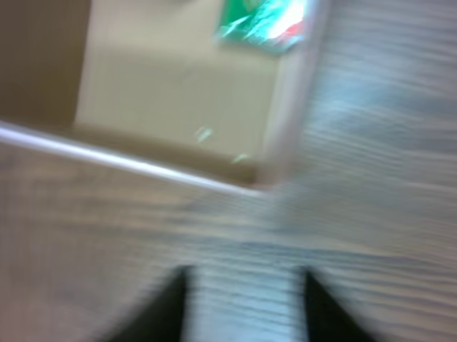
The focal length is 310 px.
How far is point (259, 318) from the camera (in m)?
0.24
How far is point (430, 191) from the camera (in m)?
0.21
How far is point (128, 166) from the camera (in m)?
0.26
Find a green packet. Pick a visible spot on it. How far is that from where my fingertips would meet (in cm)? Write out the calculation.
Where the fingertips would meet: pixel (238, 283), depth ≈ 9.5 cm
Green packet: pixel (259, 23), depth ≈ 19.5 cm
Forward = object depth - fingertip depth = 19.5 - 9.5 = 10.0 cm
Right of the fingertips ≈ 1.3 cm
Down from the fingertips ≈ -12.8 cm
Distance = √(forward² + right² + down²) = √(10.0² + 1.3² + (-12.8)²) = 16.3 cm
